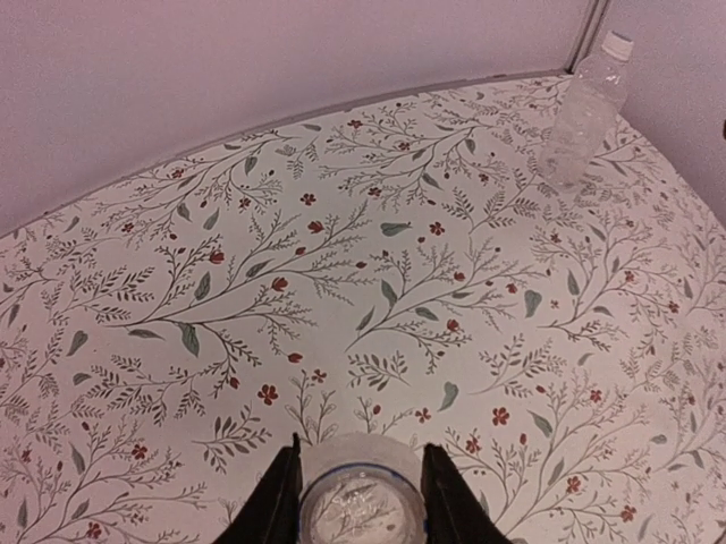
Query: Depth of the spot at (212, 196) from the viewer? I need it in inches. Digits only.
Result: 16.4
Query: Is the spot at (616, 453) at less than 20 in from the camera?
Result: Yes.
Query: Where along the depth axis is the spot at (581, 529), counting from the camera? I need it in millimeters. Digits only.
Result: 242
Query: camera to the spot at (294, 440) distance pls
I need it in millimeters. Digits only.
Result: 286
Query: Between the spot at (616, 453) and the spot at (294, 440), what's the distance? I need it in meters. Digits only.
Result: 0.294
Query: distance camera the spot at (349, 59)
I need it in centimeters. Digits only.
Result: 47.8
